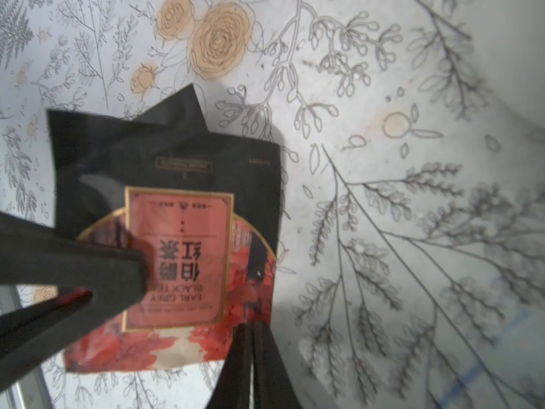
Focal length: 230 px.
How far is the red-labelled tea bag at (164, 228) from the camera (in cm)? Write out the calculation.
True span ≈ 7.9 cm
Edges: (57, 235), (279, 222)
Span in pixels = √((279 − 57)² + (235 − 222)²) = 222 px
Depth = focal length × true span ÷ span in pixels = 230 × 7.9 ÷ 222 = 8.2 cm
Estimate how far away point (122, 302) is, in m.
0.080
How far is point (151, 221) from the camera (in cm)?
8.2
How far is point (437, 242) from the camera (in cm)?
7.7
